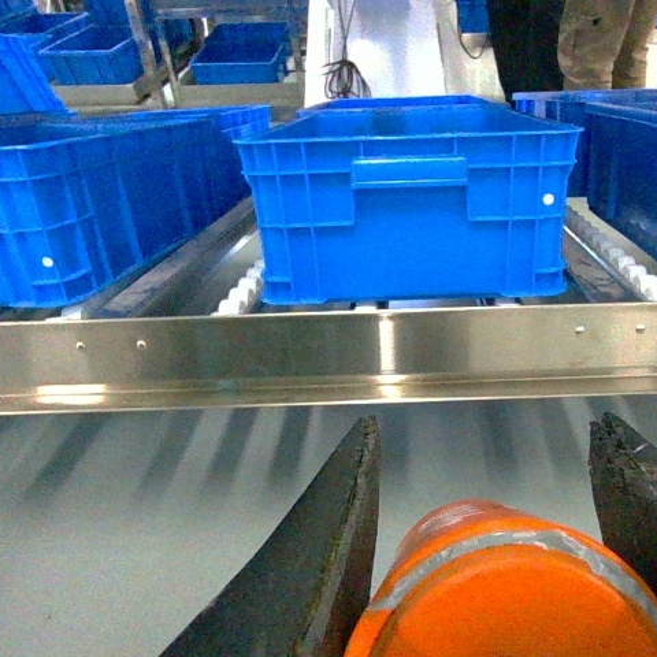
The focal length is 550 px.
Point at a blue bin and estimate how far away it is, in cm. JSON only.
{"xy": [434, 201], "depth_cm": 51.3}
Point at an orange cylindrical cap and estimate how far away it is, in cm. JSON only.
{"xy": [492, 581], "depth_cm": 6.4}
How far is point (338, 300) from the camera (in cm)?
56.3
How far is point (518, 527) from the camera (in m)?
0.070
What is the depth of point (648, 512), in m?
0.074
